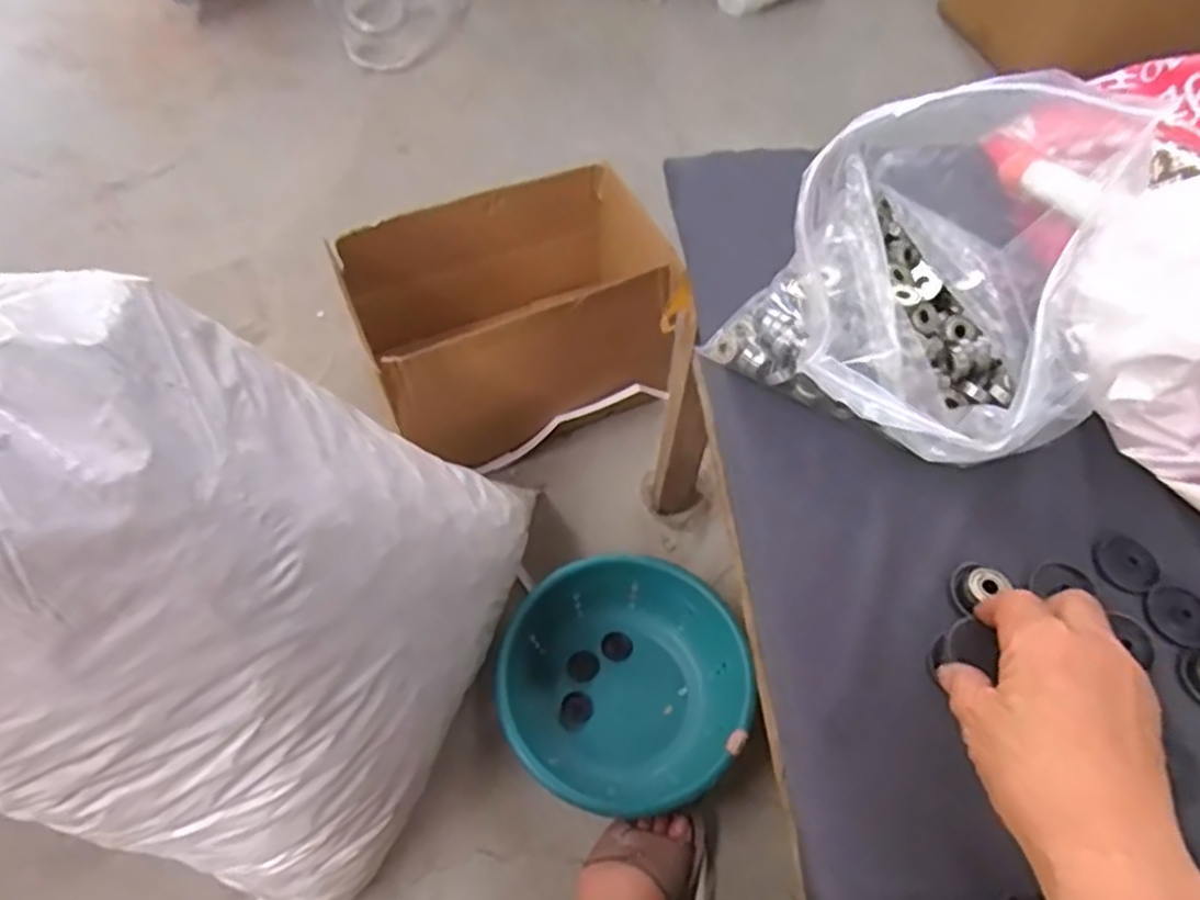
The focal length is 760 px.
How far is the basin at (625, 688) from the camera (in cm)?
81.8
